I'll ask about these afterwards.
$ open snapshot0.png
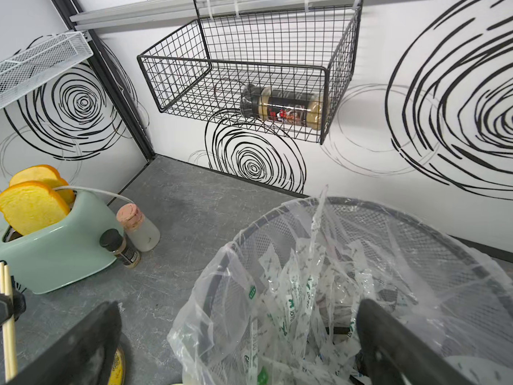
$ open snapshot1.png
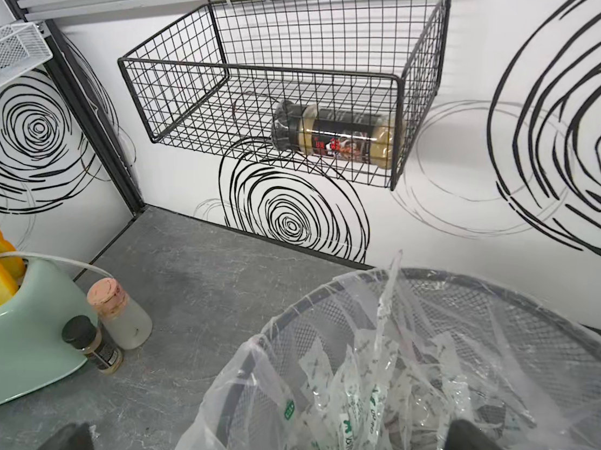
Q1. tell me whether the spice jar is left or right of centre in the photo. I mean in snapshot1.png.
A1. left

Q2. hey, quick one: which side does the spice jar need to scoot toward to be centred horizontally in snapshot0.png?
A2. right

